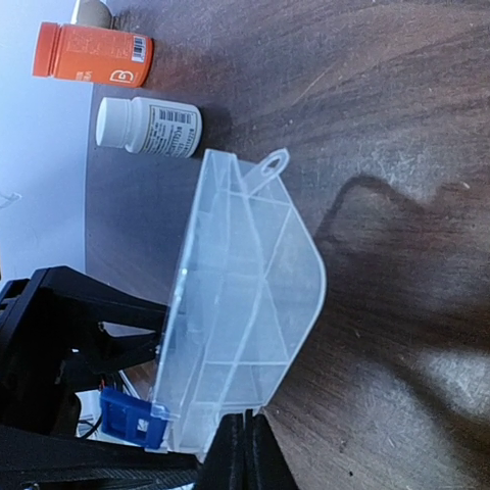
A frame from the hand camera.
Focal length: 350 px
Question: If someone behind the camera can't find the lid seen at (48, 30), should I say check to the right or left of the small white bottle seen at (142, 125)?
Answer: left

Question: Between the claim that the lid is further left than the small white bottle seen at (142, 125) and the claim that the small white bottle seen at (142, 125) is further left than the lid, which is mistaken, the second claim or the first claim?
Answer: the second claim

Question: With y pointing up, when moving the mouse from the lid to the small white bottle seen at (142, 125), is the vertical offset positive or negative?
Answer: negative

